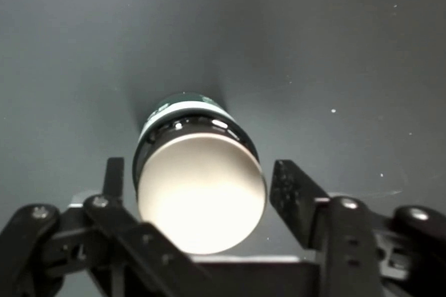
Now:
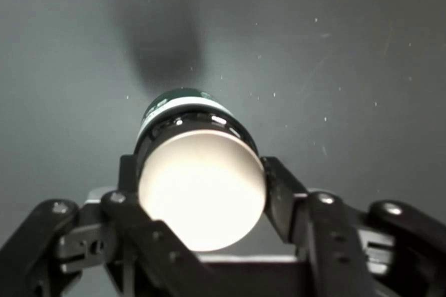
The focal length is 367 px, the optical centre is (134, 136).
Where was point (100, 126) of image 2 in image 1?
hidden
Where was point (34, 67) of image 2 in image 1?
hidden
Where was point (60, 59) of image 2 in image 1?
hidden
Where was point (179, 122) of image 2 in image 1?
moved
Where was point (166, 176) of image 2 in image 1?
moved
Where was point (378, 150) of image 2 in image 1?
out of view
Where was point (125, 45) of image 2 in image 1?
hidden
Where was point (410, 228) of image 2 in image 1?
on the gripper
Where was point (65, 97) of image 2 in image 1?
hidden
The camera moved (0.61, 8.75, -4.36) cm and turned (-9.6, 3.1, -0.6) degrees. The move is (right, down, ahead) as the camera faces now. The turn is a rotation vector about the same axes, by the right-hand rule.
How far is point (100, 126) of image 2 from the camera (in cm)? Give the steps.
In image 1: hidden, so can't triangulate
Estimated depth ≈ 36.9 cm
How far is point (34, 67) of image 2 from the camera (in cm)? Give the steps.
In image 1: hidden, so can't triangulate
Estimated depth ≈ 34.6 cm
